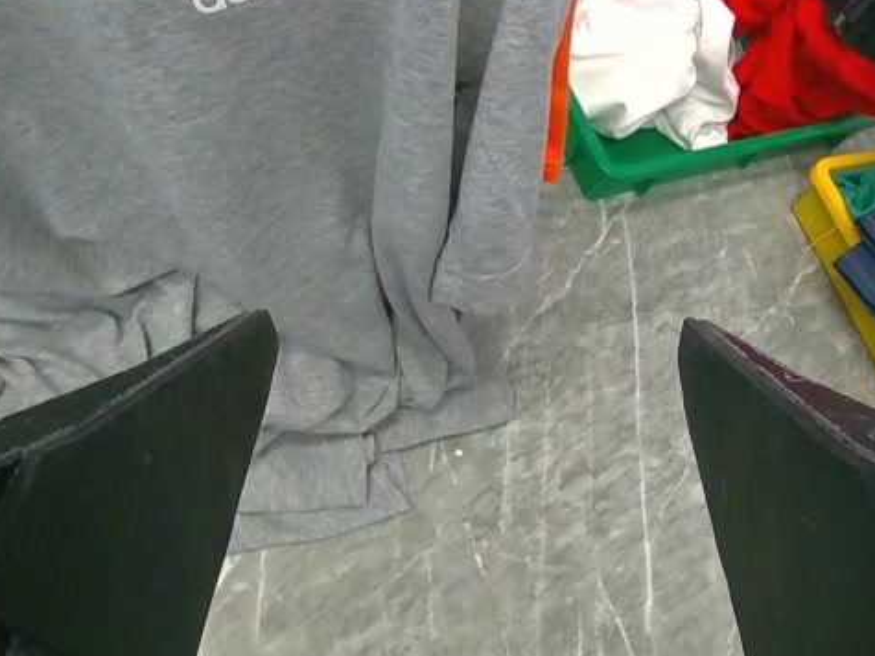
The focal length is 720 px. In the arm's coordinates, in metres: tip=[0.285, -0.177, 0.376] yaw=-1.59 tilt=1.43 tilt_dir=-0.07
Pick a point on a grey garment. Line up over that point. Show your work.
Grey garment: at (164, 142)
Spot straight below the gripper: (316, 559)
Gap right in the picture ≈ -0.097 m
Gap up in the picture ≈ 0.116 m
Picture right, in the arm's axes = (cos(yaw), sin(yaw)) = (cos(-1.59), sin(-1.59)) = (-0.019, -1.000)
Picture up, in the arm's axes = (-sin(yaw), cos(yaw)) = (1.000, -0.019)
Move = gap right × picture right + gap up × picture up = -0.097 × (-0.019, -1.000) + 0.116 × (1.000, -0.019) = (0.118, 0.095) m
Target = tip + move = (0.285, -0.177) + (0.118, 0.095) = (0.403, -0.082) m
Length of the move = √(0.118² + 0.095²) = 0.151 m
Lined up before moving (within 0.02 m)? 0.151 ≥ 0.02, so no
